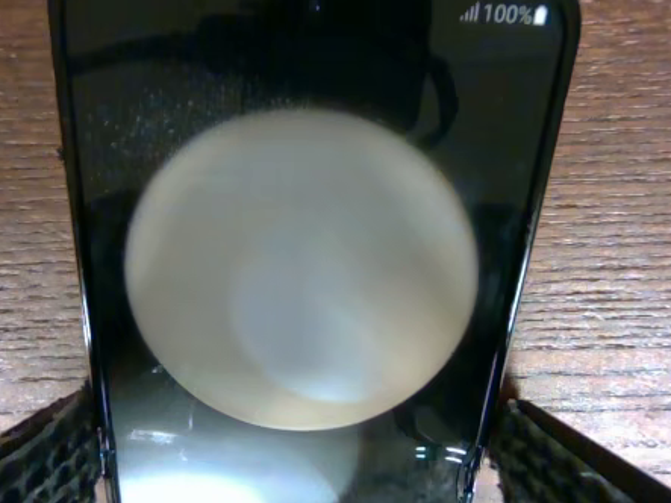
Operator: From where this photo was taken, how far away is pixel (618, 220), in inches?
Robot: ~3.4 inches
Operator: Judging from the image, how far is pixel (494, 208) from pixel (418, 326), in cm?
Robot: ~2.2 centimeters
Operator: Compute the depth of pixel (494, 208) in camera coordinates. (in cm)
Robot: ~7.9 centimeters
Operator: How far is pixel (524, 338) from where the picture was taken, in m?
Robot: ~0.093 meters
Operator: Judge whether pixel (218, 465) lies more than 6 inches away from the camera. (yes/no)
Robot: no
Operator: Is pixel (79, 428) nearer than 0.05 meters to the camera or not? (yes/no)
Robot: no
